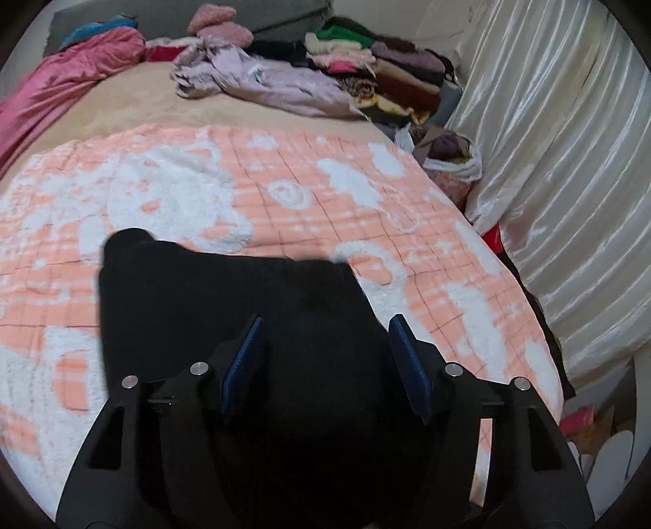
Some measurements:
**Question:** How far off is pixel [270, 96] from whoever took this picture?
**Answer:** ~55.5 centimetres

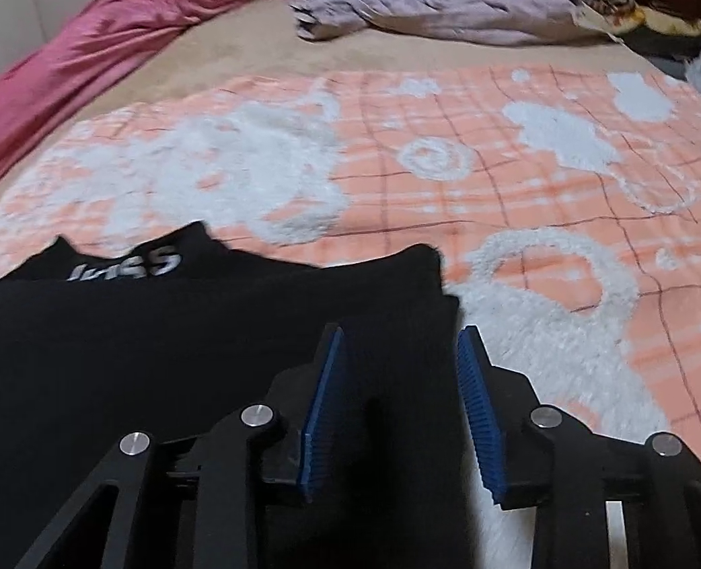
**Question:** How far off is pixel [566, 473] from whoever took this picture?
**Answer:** ~5.9 centimetres

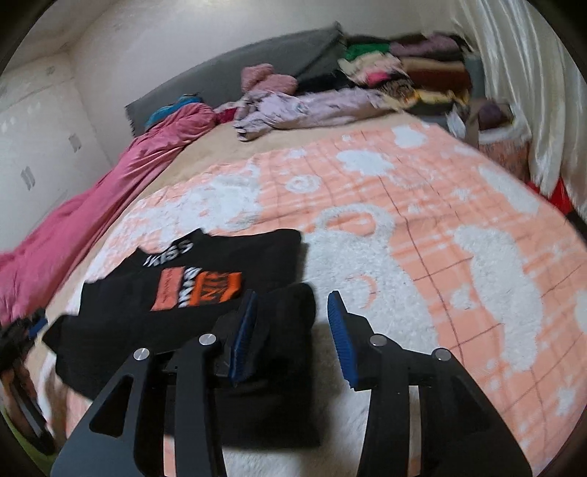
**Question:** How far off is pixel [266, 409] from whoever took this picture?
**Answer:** ~11.5 centimetres

